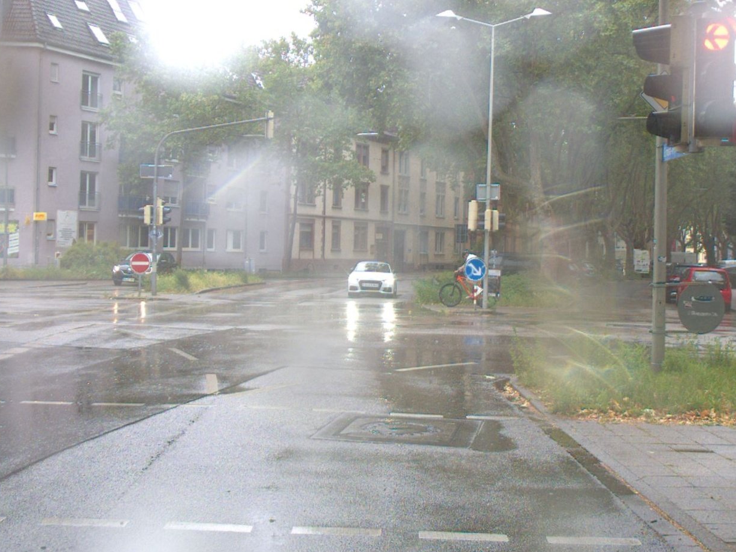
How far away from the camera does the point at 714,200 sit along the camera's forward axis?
7.24m

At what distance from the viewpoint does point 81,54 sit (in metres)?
54.5

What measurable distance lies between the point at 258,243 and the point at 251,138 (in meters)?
13.5

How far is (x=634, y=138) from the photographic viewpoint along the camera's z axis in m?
7.36

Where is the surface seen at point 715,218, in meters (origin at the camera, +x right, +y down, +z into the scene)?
(2.58, -0.41, 7.17)

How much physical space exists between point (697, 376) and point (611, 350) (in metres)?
1.06

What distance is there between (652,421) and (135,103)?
53.8m

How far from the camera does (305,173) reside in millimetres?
64103

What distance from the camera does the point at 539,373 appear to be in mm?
11253

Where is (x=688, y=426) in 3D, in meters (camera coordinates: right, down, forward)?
(2.89, 1.29, 8.75)

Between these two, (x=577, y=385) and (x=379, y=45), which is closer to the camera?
(x=577, y=385)

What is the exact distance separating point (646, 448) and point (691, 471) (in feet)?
2.17

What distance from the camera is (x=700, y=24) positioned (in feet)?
23.3

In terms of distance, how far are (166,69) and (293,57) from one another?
36.5ft

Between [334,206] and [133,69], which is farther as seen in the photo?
[334,206]

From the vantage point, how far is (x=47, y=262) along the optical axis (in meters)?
53.4

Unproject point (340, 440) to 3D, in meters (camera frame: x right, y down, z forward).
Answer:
(-0.22, 1.25, 7.72)

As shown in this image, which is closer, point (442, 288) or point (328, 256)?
point (442, 288)

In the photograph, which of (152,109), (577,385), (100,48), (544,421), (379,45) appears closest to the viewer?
(544,421)

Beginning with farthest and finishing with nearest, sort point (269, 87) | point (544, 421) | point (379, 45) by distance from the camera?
1. point (269, 87)
2. point (379, 45)
3. point (544, 421)

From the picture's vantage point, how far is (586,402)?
9.46 m

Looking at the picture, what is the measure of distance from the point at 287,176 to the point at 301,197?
14.3 ft

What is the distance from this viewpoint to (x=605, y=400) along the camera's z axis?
9550 millimetres
